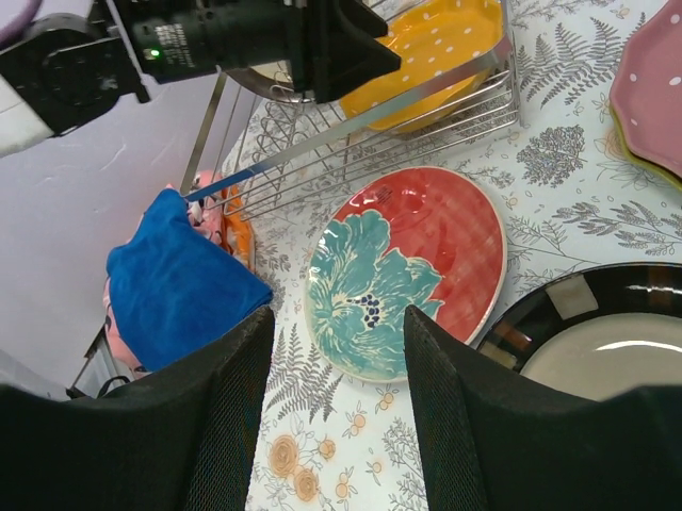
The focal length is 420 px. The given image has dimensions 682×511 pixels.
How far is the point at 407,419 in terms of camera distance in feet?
1.175

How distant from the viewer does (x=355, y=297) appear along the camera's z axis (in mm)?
429

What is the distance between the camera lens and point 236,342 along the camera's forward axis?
0.106 meters

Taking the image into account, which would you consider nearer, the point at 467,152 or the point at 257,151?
the point at 467,152

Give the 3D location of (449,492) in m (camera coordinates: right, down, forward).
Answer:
(0.022, 0.047, 0.085)

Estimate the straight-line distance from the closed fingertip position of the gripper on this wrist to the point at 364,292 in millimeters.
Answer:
277

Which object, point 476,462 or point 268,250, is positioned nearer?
point 476,462

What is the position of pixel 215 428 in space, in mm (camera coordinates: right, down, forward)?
(-25, 33, 82)

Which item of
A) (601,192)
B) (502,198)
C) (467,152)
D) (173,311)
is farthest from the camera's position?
(173,311)

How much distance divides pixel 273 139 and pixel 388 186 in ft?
0.966

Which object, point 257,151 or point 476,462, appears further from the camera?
point 257,151

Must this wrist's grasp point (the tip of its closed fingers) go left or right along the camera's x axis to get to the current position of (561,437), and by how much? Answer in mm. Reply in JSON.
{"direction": "right", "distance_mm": 26}

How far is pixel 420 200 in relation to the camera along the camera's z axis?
0.419 meters

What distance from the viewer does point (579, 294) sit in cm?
29.2

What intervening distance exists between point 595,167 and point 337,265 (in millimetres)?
256

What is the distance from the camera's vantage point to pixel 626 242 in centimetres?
30.6

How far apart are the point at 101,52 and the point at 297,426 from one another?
1.187ft

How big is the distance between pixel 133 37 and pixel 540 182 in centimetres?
34.1

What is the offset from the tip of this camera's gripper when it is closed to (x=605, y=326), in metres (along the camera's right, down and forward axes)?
(0.182, 0.026, 0.134)

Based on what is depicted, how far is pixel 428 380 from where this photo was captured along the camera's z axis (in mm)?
103

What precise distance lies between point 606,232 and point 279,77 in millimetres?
472

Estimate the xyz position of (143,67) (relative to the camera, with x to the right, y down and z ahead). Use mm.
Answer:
(-144, -141, 302)

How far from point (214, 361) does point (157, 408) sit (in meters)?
0.035

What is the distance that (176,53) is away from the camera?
0.301 m

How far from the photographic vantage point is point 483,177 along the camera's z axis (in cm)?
40.4

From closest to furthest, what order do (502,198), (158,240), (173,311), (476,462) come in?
(476,462) < (502,198) < (173,311) < (158,240)

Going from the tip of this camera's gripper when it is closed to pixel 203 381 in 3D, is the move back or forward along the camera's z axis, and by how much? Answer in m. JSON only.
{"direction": "back", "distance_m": 0.068}
